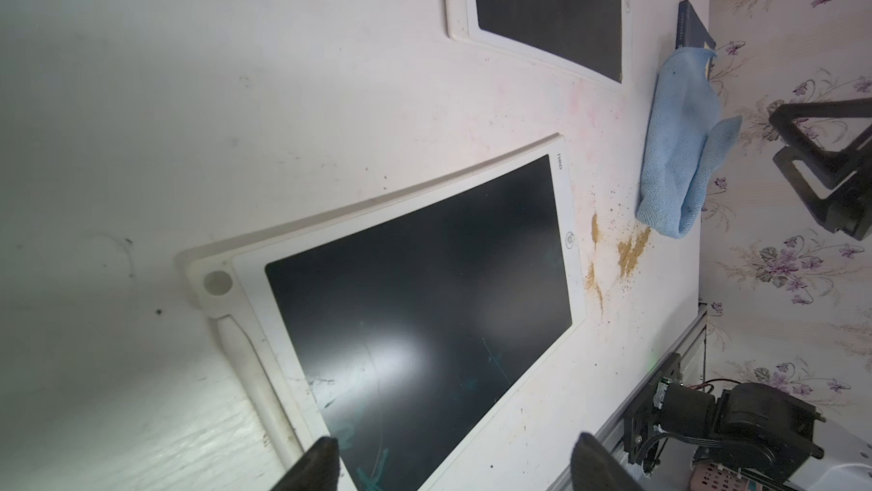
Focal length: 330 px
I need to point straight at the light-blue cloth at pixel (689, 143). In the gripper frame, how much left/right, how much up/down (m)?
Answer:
Shift 0.277 meters to the right and 0.037 meters up.
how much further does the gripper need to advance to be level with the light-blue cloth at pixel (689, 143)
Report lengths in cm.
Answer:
34.4 centimeters in the pointing direction.
